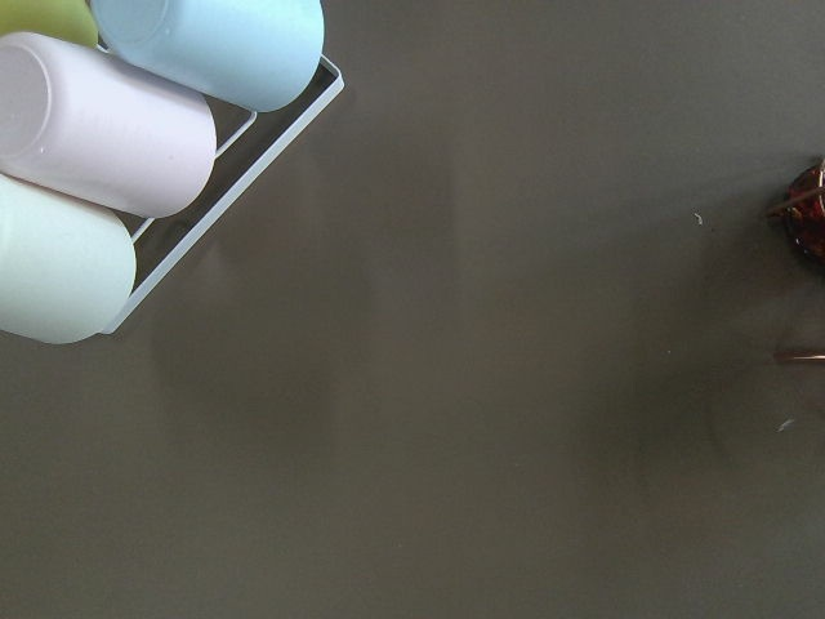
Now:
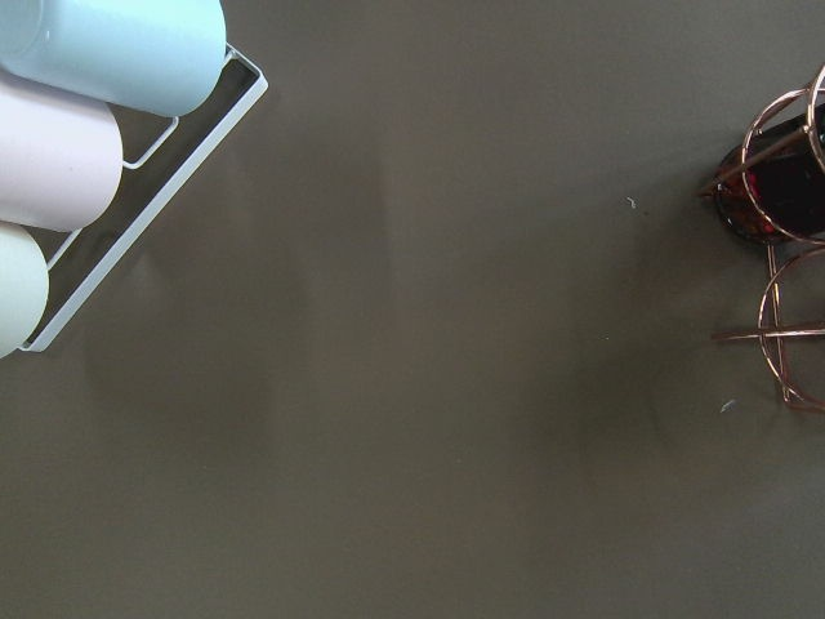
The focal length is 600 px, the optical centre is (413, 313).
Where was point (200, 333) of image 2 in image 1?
[266, 324]
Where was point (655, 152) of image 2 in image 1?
[724, 170]
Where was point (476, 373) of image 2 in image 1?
[536, 379]
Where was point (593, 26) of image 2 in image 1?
[668, 42]
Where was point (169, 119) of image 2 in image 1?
[250, 113]
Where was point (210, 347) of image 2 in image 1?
[276, 339]
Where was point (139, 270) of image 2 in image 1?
[210, 259]
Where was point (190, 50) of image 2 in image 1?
[293, 48]
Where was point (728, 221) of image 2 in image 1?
[797, 241]
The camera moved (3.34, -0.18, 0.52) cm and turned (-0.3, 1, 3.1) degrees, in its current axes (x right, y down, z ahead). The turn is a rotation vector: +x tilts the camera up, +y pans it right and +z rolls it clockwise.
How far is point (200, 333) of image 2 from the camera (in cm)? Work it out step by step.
Match in image 1: (266, 324)
Lens distortion: small
Corrected for the turn = (266, 324) rotated by (0.3, -1, -3.1) degrees = (256, 329)
Disparity in x = 256 - 200 = 56 px
Pixels from centre = 256 - 413 = -157 px
Depth = (focal length * move right - pixels from centre * move ahead) / disparity = (600 * 3.34 - (-157) * 0.52) / 56 = (2004 - (-81.64)) / 56 = 2085.64 / 56 = 37.2 cm
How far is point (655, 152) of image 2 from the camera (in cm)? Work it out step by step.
Match in image 1: (724, 170)
Lens distortion: small
Corrected for the turn = (724, 170) rotated by (0.3, -1, -3.1) degrees = (703, 152)
Disparity in x = 703 - 655 = 48 px
Pixels from centre = 703 - 413 = 290 px
Depth = (focal length * move right - pixels from centre * move ahead) / disparity = (600 * 3.34 - 290 * 0.52) / 48 = (2004 - 150.8) / 48 = 1853.2 / 48 = 38.6 cm
